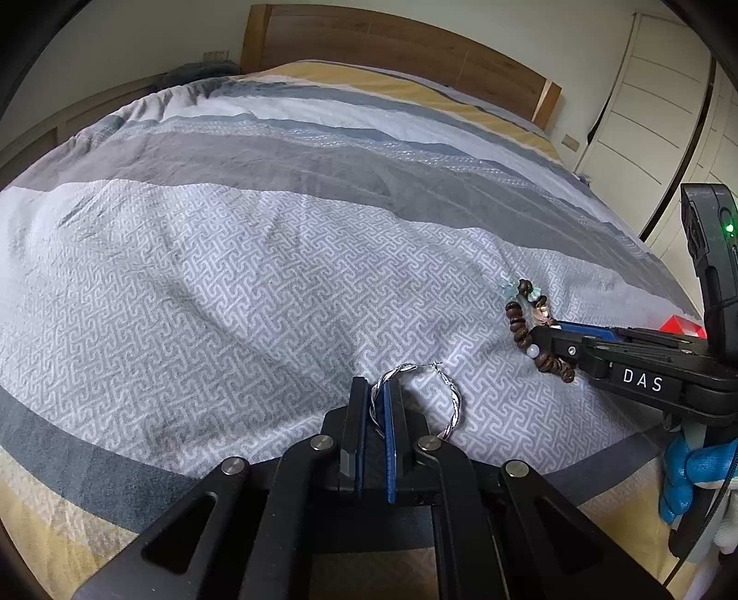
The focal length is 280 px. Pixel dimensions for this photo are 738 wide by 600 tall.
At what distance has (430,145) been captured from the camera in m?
0.374

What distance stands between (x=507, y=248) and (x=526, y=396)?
0.417 feet

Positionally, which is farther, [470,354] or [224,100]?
[224,100]

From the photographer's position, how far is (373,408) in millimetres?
104

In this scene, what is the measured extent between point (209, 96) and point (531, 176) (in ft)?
2.740

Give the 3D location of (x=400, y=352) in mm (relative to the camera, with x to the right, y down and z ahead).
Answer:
(10, 15, 114)

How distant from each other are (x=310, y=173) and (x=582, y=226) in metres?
0.395

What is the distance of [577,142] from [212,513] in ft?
7.912

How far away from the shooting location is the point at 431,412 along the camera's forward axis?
0.102 metres

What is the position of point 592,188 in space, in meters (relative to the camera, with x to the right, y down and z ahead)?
(1.553, -0.900, 1.440)

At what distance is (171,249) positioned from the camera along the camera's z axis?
0.383 ft

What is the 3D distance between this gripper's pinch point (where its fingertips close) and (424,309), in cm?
4.4

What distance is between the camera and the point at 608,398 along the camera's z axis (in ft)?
0.410

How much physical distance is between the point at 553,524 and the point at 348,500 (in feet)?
0.175

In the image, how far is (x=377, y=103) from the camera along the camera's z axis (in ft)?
2.124

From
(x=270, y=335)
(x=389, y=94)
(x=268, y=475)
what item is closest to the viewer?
(x=268, y=475)

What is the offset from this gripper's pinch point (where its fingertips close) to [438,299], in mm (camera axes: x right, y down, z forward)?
(32, -42, 10)

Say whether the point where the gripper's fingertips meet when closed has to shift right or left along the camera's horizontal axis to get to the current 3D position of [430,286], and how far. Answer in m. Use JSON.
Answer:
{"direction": "right", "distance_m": 0.029}

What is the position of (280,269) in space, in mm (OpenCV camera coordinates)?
(-44, -21, 127)

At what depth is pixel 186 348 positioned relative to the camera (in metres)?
0.088

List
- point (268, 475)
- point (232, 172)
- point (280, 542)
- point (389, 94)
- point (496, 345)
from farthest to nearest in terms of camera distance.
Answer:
point (389, 94) > point (232, 172) > point (496, 345) > point (268, 475) > point (280, 542)

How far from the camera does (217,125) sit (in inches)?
10.83

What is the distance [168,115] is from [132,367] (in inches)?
20.45

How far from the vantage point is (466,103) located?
1004 millimetres

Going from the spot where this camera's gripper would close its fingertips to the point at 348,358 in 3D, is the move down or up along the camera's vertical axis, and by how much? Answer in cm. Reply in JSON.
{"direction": "up", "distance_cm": 1.8}

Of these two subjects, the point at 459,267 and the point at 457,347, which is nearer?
the point at 457,347

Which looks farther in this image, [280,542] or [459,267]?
[459,267]
